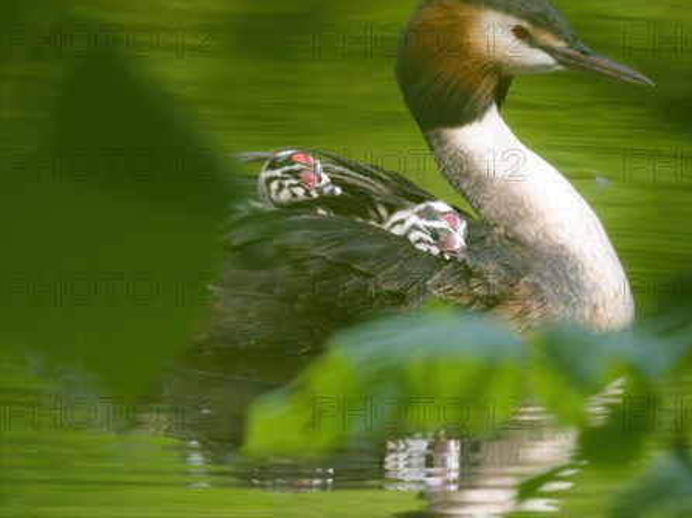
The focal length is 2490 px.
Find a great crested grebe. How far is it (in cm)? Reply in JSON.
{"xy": [391, 213], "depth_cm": 119.7}
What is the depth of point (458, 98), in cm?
128.5
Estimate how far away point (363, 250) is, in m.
1.14
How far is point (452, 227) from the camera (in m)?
1.18
